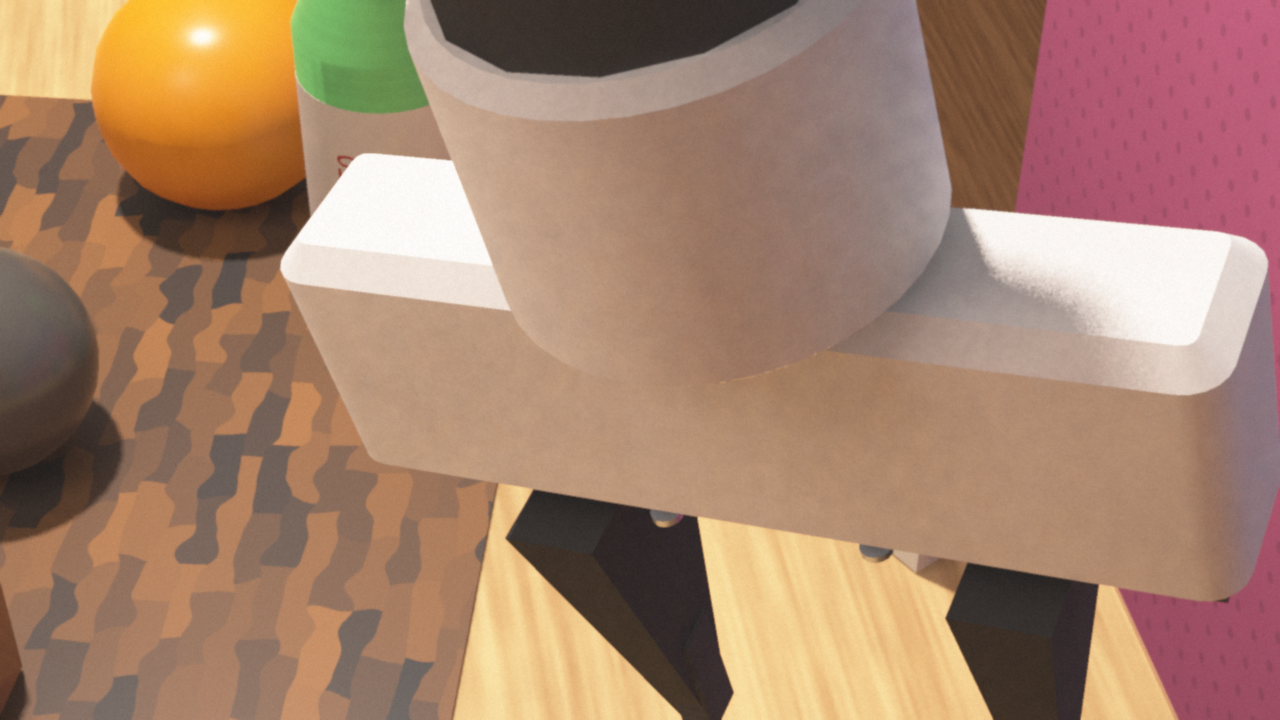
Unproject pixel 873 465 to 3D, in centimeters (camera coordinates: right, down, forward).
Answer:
(3.2, 1.4, 29.6)

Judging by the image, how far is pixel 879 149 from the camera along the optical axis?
26.2cm

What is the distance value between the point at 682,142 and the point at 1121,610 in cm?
39.2

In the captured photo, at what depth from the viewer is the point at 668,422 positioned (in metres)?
0.308

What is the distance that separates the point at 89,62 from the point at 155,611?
28.6cm

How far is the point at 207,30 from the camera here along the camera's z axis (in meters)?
0.690

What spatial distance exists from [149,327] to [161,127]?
0.208ft

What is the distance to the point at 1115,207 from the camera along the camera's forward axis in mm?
1022

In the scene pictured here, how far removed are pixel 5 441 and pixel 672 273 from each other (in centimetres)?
39.1

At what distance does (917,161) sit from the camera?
271mm

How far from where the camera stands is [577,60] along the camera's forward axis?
246 mm

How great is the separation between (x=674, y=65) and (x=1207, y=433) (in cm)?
8.1

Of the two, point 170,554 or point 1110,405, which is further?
point 170,554

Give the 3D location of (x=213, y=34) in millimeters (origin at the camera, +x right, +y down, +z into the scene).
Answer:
(-135, -103, 689)

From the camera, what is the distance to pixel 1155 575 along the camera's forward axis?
0.948 ft

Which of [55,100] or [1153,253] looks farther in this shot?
[55,100]

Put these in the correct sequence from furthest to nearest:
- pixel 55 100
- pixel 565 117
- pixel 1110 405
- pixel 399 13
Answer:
1. pixel 55 100
2. pixel 399 13
3. pixel 1110 405
4. pixel 565 117

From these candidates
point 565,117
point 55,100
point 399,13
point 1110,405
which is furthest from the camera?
point 55,100

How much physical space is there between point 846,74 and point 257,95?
0.465 m

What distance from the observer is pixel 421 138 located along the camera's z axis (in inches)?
24.88

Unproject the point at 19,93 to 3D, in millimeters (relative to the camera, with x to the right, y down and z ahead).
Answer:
(-226, -97, 794)

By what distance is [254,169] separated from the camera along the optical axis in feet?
2.305

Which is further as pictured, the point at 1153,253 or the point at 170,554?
the point at 170,554
